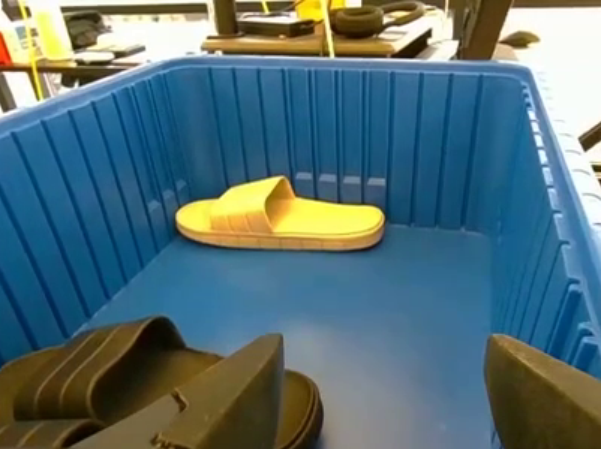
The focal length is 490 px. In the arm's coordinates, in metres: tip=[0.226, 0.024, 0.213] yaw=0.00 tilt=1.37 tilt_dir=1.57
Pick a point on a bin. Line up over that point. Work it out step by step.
Bin: pixel (23, 249)
Going straight down, the gripper lands: below the image
Gap right in the image ≈ -0.269 m
Gap up in the image ≈ 0.259 m
Image right, in the arm's axes = (cos(yaw), sin(yaw)) = (cos(0.00), sin(0.00)) = (1.000, 0.000)
Image up, in the arm's axes = (-sin(yaw), cos(yaw)) = (0.000, 1.000)
Move = gap right × image right + gap up × image up = -0.269 × (1.000, 0.000) + 0.259 × (0.000, 1.000) = (-0.269, 0.259) m
Target = tip + move = (0.226, 0.024) + (-0.269, 0.259) = (-0.043, 0.283) m
Length of the move = √((-0.269)² + 0.259²) = 0.373 m
Lined up already (within 0.02 m)? 0.373 ≥ 0.02, so no
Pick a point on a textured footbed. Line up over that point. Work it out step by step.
Textured footbed: pixel (165, 367)
Going straight down, the gripper lands: below the image
Gap right in the image ≈ -0.148 m
Gap up in the image ≈ 0.197 m
Image right, in the arm's axes = (cos(yaw), sin(yaw)) = (cos(0.00), sin(0.00)) = (1.000, 0.000)
Image up, in the arm's axes = (-sin(yaw), cos(yaw)) = (0.000, 1.000)
Move = gap right × image right + gap up × image up = -0.148 × (1.000, 0.000) + 0.197 × (0.000, 1.000) = (-0.148, 0.197) m
Target = tip + move = (0.226, 0.024) + (-0.148, 0.197) = (0.078, 0.221) m
Length of the move = √((-0.148)² + 0.197²) = 0.246 m
Lined up already (within 0.02 m)? 0.246 ≥ 0.02, so no
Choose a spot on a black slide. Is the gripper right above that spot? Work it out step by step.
Black slide: pixel (92, 379)
Going straight down, the gripper lands: below the image
Gap right in the image ≈ -0.180 m
Gap up in the image ≈ 0.157 m
Image right, in the arm's axes = (cos(yaw), sin(yaw)) = (cos(0.00), sin(0.00)) = (1.000, 0.000)
Image up, in the arm's axes = (-sin(yaw), cos(yaw)) = (0.000, 1.000)
Move = gap right × image right + gap up × image up = -0.180 × (1.000, 0.000) + 0.157 × (0.000, 1.000) = (-0.180, 0.157) m
Target = tip + move = (0.226, 0.024) + (-0.180, 0.157) = (0.046, 0.181) m
Length of the move = √((-0.180)² + 0.157²) = 0.239 m
Lined up (within 0.02 m)? 0.239 ≥ 0.02, so no
